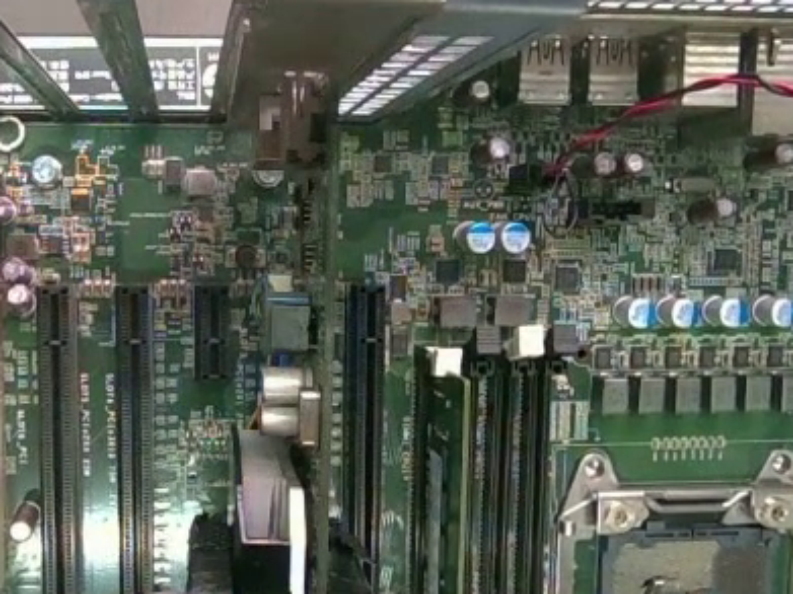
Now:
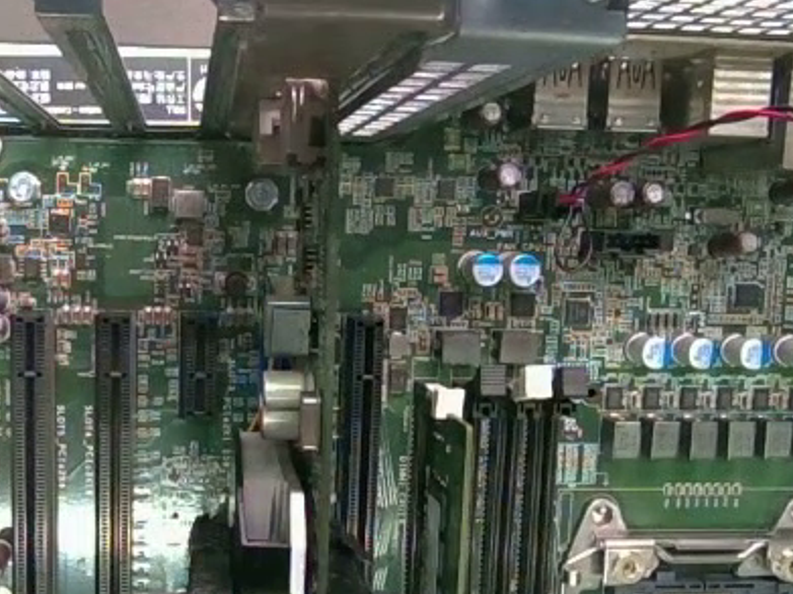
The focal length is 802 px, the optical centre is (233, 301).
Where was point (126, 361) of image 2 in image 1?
[145, 330]
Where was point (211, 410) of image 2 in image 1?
[225, 374]
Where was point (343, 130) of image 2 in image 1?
[343, 111]
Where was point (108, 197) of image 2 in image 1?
[125, 178]
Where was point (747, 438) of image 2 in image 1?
[728, 393]
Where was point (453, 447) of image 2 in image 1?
[452, 402]
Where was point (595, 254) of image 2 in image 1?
[581, 222]
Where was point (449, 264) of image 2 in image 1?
[445, 234]
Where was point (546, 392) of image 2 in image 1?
[539, 350]
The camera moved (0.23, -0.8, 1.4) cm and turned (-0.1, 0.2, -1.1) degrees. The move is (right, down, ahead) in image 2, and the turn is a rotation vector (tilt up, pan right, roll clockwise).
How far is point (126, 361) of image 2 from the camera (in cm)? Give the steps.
Same point in image 1: (145, 330)
Lens distortion: small
Without the rotation = (145, 330) rotated by (0.1, -0.2, 1.1) degrees = (142, 327)
Shift in y = 327 - 361 = -34 px
Pixels from centre = 327 - 301 = 26 px
Depth = (focal length * move down - pixels from centre * move ahead) / shift = (802 * (-0.8) - 26 * 1.4) / (-34) = (-641.6 - 36.4) / (-34) = -678 / (-34) = 19.9 cm
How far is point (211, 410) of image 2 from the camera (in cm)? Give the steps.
Same point in image 1: (225, 374)
Lens distortion: small
Without the rotation = (225, 374) rotated by (0.1, -0.2, 1.1) degrees = (221, 372)
Shift in y = 372 - 410 = -38 px
Pixels from centre = 372 - 301 = 71 px
Depth = (focal length * move down - pixels from centre * move ahead) / shift = (802 * (-0.8) - 71 * 1.4) / (-38) = (-641.6 - 99.4) / (-38) = -741 / (-38) = 19.5 cm
